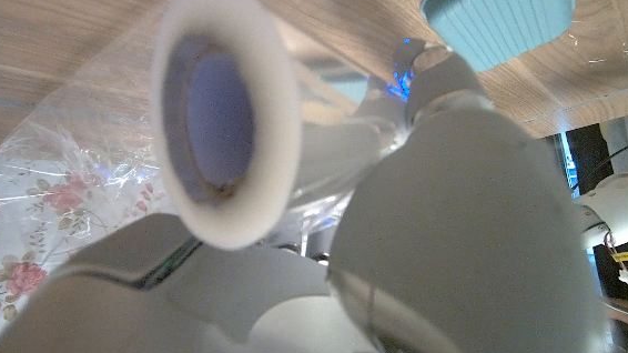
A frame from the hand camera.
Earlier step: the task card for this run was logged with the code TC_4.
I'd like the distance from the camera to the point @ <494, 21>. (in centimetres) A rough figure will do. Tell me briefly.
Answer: The depth is 19 cm.
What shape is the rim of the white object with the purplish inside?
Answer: A rounded oval ring
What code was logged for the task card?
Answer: The task card was logged with the code TC_4.
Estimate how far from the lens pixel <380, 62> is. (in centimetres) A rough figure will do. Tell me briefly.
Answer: 31 cm, roughly.
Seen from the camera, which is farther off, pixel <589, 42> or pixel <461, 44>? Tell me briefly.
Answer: My answer is pixel <589, 42>.
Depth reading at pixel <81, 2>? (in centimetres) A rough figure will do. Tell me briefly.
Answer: That's 19 cm.
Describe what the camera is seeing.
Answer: A close-up of pale gripper or robot parts and a white ring-shaped opening above a wood-grain surface, with clear plastic, a floral-patterned area and a light blue ridged object nearby.
